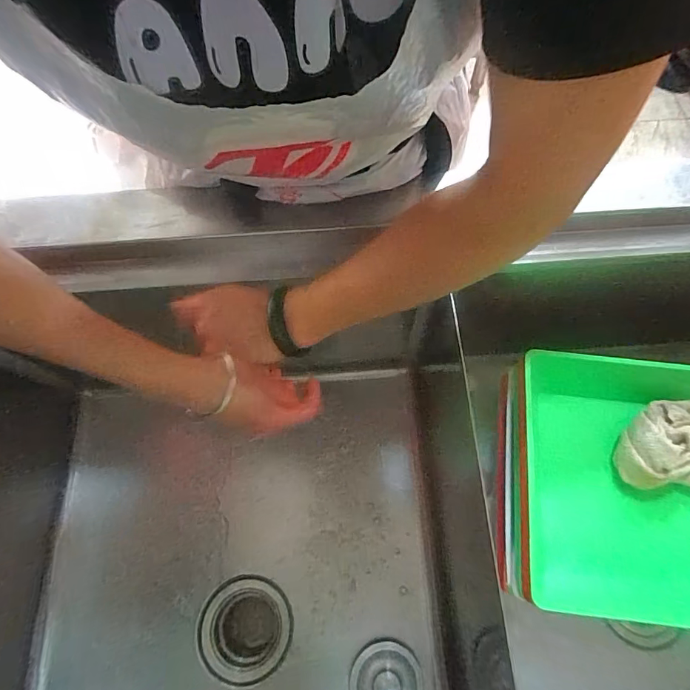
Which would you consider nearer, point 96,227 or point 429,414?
point 96,227

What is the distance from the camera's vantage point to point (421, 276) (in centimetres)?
27.8

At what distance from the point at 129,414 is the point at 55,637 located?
267mm

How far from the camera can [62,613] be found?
1.734 ft

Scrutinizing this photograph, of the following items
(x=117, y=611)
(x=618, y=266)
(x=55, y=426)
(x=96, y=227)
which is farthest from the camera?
(x=618, y=266)

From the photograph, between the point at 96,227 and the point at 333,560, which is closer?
the point at 96,227

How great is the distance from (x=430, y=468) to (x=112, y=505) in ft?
1.39

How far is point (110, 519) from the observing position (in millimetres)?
574

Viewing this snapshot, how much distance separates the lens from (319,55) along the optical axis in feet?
0.51

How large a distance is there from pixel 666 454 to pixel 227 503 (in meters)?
0.53

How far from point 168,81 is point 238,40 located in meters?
0.03

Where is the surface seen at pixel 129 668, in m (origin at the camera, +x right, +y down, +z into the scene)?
(-0.242, 0.368, 0.498)

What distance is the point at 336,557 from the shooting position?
1.830 ft

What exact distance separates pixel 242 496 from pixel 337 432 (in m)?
0.15

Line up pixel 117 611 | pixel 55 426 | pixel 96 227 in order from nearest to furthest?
pixel 96 227 → pixel 117 611 → pixel 55 426

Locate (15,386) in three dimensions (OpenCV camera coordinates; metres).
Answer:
(-0.392, 0.050, 0.533)

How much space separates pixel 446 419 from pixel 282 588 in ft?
0.99

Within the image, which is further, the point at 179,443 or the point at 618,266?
the point at 618,266

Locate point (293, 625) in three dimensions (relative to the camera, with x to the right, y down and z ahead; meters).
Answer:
(-0.062, 0.344, 0.529)

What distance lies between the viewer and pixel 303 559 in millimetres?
557

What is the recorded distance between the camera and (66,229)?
387mm

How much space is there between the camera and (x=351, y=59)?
17.3 centimetres

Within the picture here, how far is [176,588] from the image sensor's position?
547 millimetres
